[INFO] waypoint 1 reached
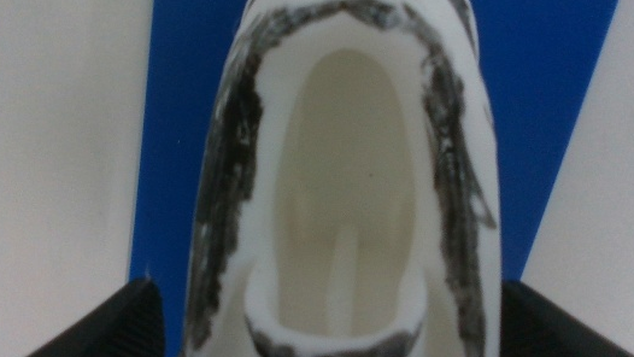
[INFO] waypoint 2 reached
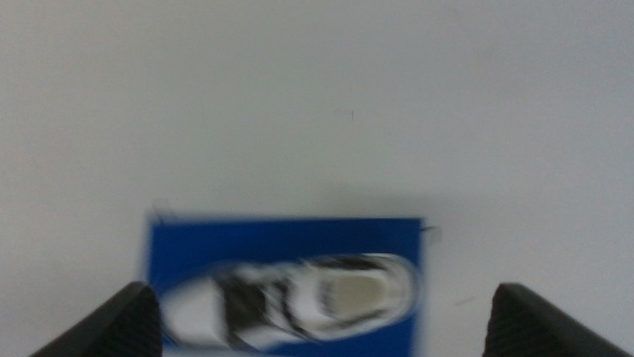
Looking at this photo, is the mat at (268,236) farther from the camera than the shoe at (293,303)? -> yes
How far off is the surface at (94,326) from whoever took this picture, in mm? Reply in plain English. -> It's roughly 92 mm from the lens.
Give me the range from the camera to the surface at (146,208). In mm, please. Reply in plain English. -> That's 391 mm.
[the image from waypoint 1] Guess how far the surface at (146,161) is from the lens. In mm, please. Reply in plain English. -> It's roughly 149 mm from the lens.
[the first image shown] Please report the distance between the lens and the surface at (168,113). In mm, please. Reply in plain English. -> Approximately 144 mm.
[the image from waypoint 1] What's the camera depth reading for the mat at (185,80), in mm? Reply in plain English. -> I'd estimate 141 mm.
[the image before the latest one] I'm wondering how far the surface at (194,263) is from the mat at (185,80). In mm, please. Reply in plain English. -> Straight line: 63 mm.
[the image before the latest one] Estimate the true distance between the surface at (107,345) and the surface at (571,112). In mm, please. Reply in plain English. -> It comes to 119 mm.
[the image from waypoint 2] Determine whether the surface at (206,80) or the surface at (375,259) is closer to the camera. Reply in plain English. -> The surface at (375,259) is closer to the camera.
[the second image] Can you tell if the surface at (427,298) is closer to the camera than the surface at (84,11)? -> yes
